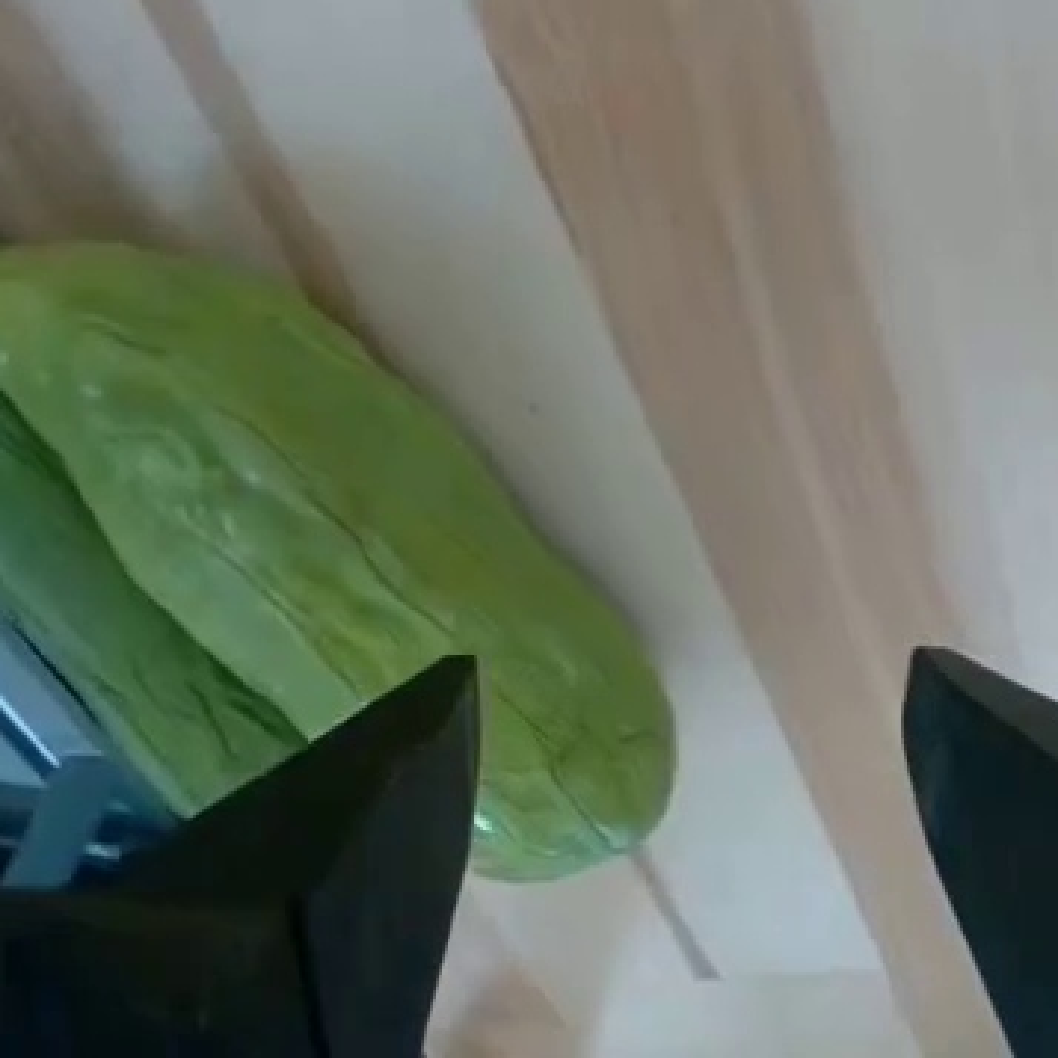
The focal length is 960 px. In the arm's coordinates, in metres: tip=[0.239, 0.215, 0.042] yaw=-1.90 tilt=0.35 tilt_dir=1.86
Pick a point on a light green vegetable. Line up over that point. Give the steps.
Light green vegetable: pixel (312, 523)
Where the gripper would land: (762, 498)
Offset right in the picture ≈ -0.055 m
Offset up in the picture ≈ 0.007 m, after correcting for the viewing angle (in raw pixels, the point is below the landing spot)
Picture right, in the arm's axes = (cos(yaw), sin(yaw)) = (cos(-1.90), sin(-1.90)) = (-0.323, -0.946)
Picture up, in the arm's axes = (-sin(yaw), cos(yaw)) = (0.946, -0.323)
Move = offset right * picture right + offset up * picture up = -0.055 * (-0.323, -0.946) + 0.007 * (0.946, -0.323) = (0.024, 0.050) m
Goal = tip + move = (0.239, 0.215) + (0.024, 0.050) = (0.263, 0.265) m
Distance to move = sqrt(0.024^2 + 0.050^2) = 0.055 m
Lined up already (within 0.02 m)? 0.055 >= 0.02, so no
